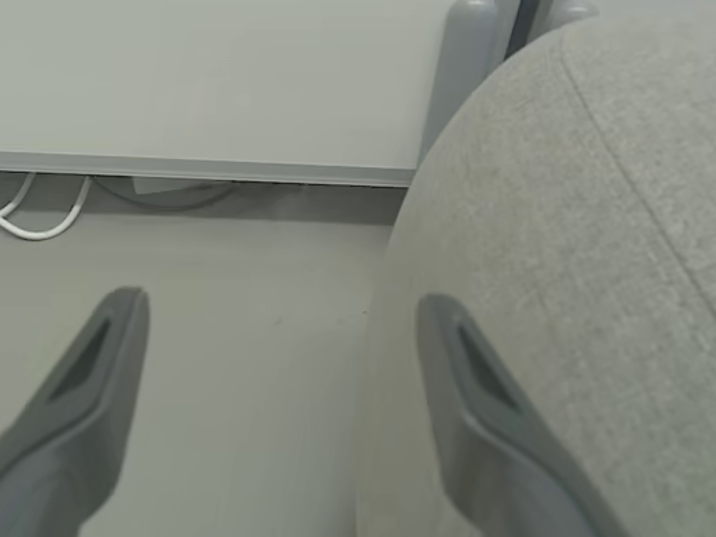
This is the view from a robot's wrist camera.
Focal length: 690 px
Q1. I need to know: is the spot at [335, 473] over 70 centimetres from the camera?
A1. no

Q2. I need to know: is the spot at [482, 123] over 43 centimetres from the camera?
A2. no

Q3. I need to know: is the spot at [659, 221] over 30 centimetres from the camera?
A3. no

Q4. I need to know: is the spot at [109, 49] over 100 centimetres from the camera?
A4. no

